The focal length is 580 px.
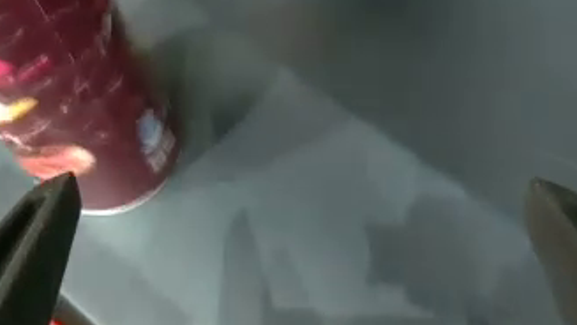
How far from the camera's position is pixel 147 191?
0.255m

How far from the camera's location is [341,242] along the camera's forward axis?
25.2 centimetres

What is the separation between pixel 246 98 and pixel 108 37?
0.099 metres

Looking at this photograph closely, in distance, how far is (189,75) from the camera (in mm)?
284

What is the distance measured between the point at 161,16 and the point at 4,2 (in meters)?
0.149

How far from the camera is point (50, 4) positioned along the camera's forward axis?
0.527 feet

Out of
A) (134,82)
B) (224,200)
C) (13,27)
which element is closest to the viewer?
(13,27)

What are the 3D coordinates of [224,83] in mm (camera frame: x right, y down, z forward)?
(-31, -38, 283)

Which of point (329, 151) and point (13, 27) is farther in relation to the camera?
point (329, 151)

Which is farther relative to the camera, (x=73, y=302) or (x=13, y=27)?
(x=73, y=302)

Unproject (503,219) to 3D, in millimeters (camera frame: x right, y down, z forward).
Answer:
(94, 26, 257)

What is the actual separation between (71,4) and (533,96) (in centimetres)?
20.2

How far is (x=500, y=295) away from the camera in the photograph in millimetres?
243

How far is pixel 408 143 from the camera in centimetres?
27.0

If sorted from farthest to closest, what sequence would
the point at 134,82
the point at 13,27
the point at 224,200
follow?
the point at 224,200 → the point at 134,82 → the point at 13,27

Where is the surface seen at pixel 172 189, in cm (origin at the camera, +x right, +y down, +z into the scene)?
(-5.4, 1.3, 26.2)

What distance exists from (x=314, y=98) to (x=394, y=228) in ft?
0.242

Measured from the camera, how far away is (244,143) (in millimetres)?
272

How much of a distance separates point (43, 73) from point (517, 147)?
0.199 meters

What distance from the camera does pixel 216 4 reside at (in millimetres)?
298

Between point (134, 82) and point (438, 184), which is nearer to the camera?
point (134, 82)

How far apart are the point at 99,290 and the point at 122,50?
0.336 feet

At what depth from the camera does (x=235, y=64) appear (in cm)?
28.7
